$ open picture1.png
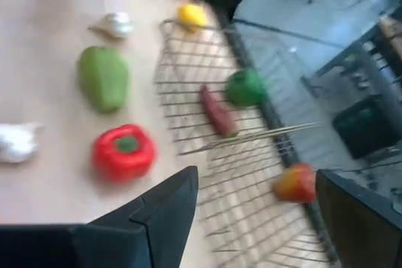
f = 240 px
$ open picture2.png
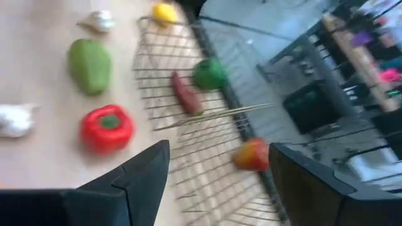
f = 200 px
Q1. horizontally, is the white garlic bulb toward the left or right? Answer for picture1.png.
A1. left

